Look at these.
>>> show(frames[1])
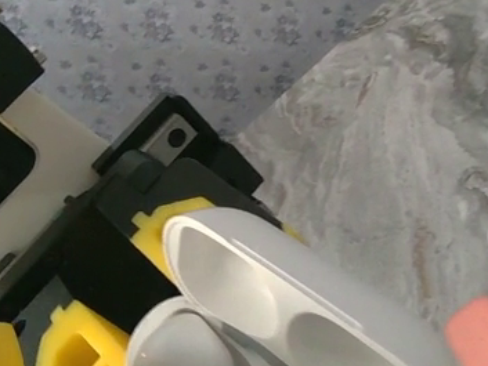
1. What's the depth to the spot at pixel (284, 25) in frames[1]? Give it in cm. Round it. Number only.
72
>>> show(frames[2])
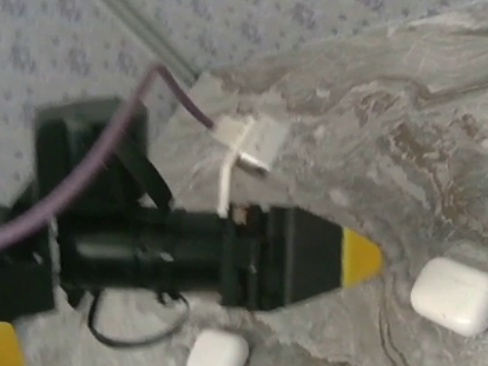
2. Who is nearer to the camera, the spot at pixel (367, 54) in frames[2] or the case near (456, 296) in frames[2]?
case near (456, 296) in frames[2]
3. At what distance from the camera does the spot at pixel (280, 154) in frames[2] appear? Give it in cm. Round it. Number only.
63
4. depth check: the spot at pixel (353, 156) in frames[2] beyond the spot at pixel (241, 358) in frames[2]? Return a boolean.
True
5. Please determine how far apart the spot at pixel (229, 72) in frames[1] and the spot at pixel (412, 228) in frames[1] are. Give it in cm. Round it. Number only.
38
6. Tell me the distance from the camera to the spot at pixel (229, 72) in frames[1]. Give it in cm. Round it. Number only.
74
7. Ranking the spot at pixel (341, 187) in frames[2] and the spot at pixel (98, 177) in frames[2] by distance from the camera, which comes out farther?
spot at pixel (341, 187) in frames[2]
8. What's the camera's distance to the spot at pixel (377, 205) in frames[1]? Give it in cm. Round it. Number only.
48
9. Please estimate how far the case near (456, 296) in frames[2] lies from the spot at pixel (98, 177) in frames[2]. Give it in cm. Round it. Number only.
24
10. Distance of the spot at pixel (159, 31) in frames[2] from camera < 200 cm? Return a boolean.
True
